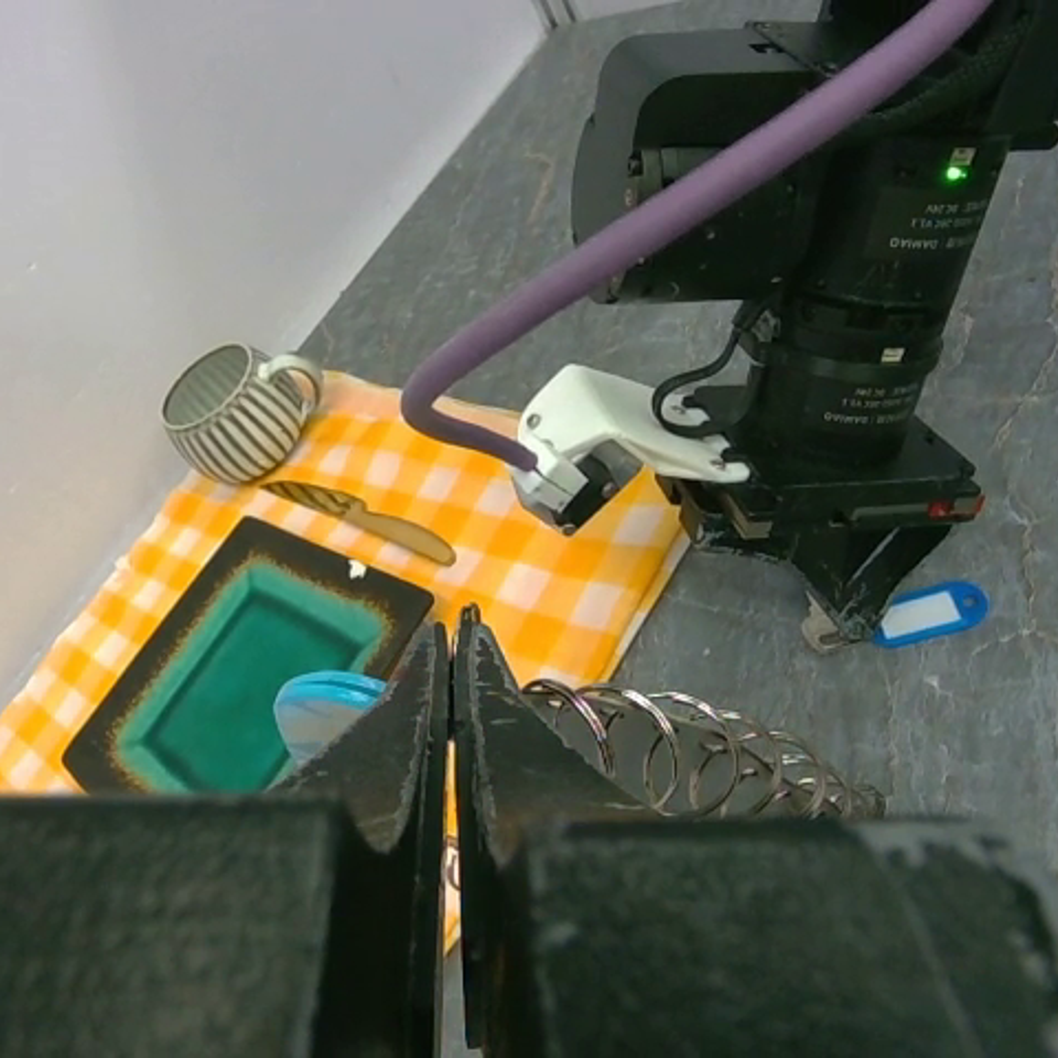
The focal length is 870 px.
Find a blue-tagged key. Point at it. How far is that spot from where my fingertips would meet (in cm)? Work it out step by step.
Where the fingertips would meet: at (454, 640), depth ≈ 14.9 cm
Blue-tagged key: at (948, 607), depth ≈ 36.1 cm
Forward = object depth - fingertip depth = 36.1 - 14.9 = 21.2 cm
Right of the fingertips ≈ 20.5 cm
Down from the fingertips ≈ 1.3 cm
Total distance = √(forward² + right² + down²) = √(21.2² + 20.5² + 1.3²) = 29.5 cm
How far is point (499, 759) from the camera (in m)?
0.09
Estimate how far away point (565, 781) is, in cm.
8.3
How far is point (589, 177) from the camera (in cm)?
24.5
